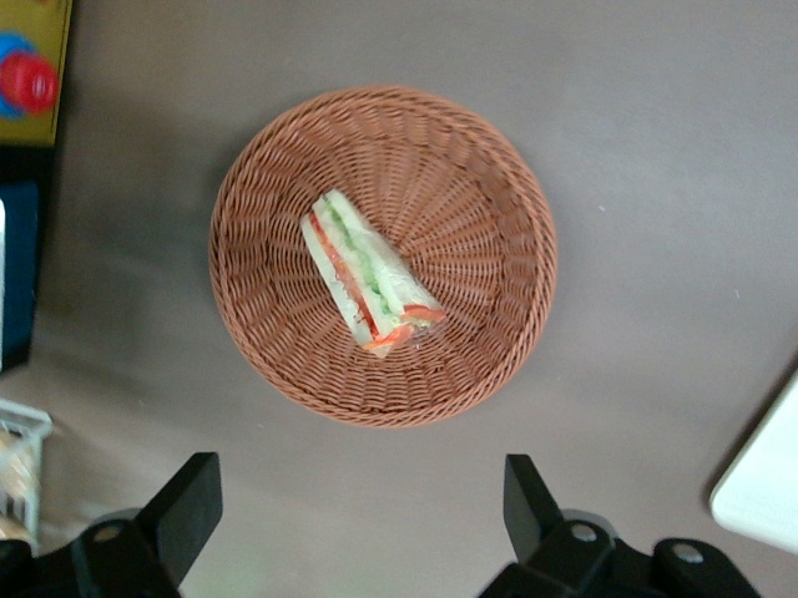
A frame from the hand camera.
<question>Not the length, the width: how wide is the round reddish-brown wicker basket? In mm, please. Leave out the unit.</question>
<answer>292</answer>
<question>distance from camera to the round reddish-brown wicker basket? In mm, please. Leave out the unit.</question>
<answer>397</answer>
